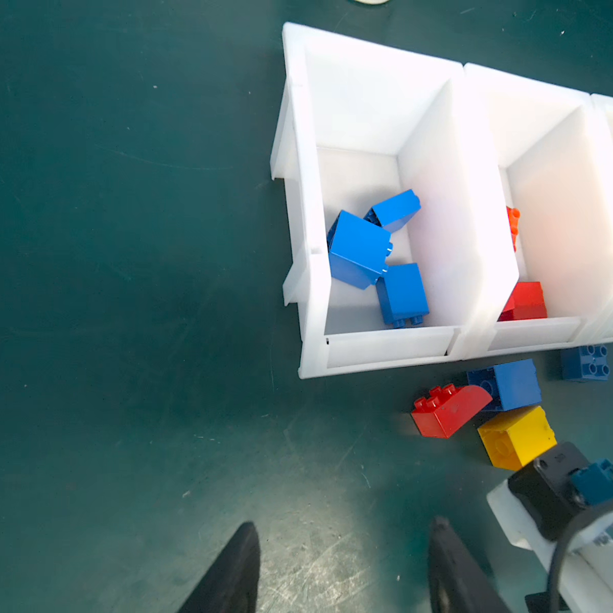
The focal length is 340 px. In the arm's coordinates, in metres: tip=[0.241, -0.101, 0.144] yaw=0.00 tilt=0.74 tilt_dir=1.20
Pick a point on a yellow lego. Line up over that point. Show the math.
Yellow lego: at (516, 435)
Where the gripper would land: (272, 456)
Gap right in the image ≈ 0.171 m
Gap up in the image ≈ 0.009 m
Image right, in the arm's axes = (cos(yaw), sin(yaw)) = (cos(0.00), sin(0.00)) = (1.000, 0.000)
Image up, in the arm's axes = (-sin(yaw), cos(yaw)) = (0.000, 1.000)
Move = gap right × image right + gap up × image up = 0.171 × (1.000, 0.000) + 0.009 × (0.000, 1.000) = (0.171, 0.009) m
New position = tip + move = (0.241, -0.101) + (0.171, 0.009) = (0.412, -0.092) m
Length of the move = √(0.171² + 0.009²) = 0.171 m
Already lined up (within 0.02 m)? 0.171 ≥ 0.02, so no
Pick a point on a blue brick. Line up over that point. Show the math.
Blue brick: at (359, 243)
Where the gripper would land: (272, 456)
Gap right in the image ≈ 0.049 m
Gap up in the image ≈ 0.128 m
Image right, in the arm's axes = (cos(yaw), sin(yaw)) = (cos(0.00), sin(0.00)) = (1.000, 0.000)
Image up, in the arm's axes = (-sin(yaw), cos(yaw)) = (0.000, 1.000)
Move = gap right × image right + gap up × image up = 0.049 × (1.000, 0.000) + 0.128 × (0.000, 1.000) = (0.049, 0.128) m
New position = tip + move = (0.241, -0.101) + (0.049, 0.128) = (0.290, 0.027) m
Length of the move = √(0.049² + 0.128²) = 0.137 m
Already lined up (within 0.02 m)? 0.137 ≥ 0.02, so no
